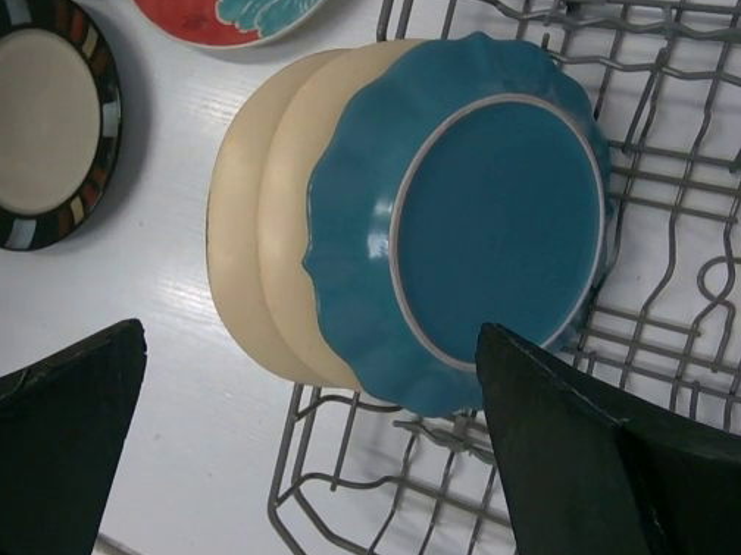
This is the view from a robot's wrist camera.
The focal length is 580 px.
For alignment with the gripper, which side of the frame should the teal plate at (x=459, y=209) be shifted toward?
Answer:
Left.
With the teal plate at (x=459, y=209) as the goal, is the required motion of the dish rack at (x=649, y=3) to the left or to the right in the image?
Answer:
Left.
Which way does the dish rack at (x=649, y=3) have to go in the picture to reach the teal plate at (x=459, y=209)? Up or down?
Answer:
Down.
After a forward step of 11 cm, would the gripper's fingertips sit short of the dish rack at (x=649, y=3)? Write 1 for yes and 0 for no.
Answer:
1
